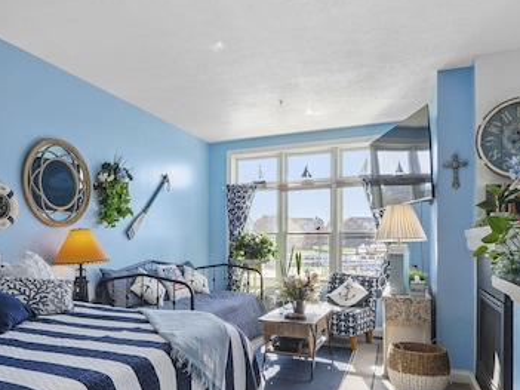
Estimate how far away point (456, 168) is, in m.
3.518
